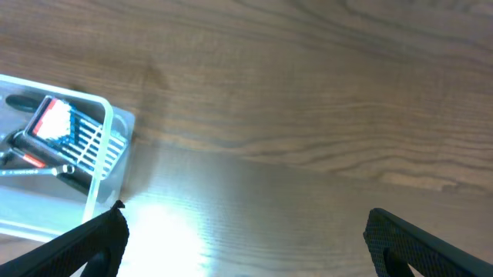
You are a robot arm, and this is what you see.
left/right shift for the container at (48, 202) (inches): 12 to the left
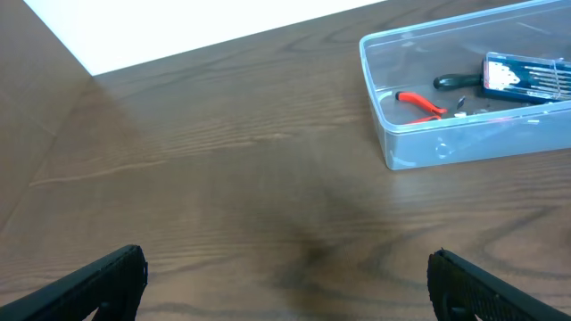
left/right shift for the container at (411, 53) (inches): 7 to the right
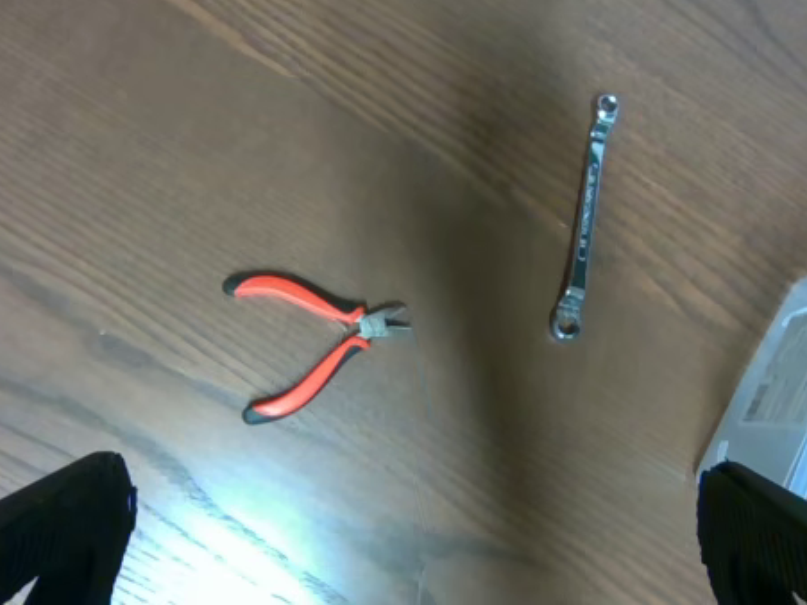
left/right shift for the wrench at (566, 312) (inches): 4 to the right
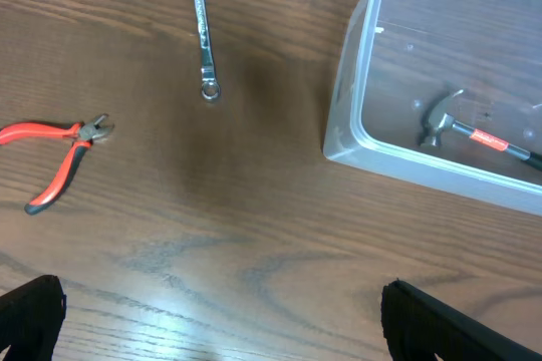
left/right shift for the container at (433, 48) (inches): 9 to the right
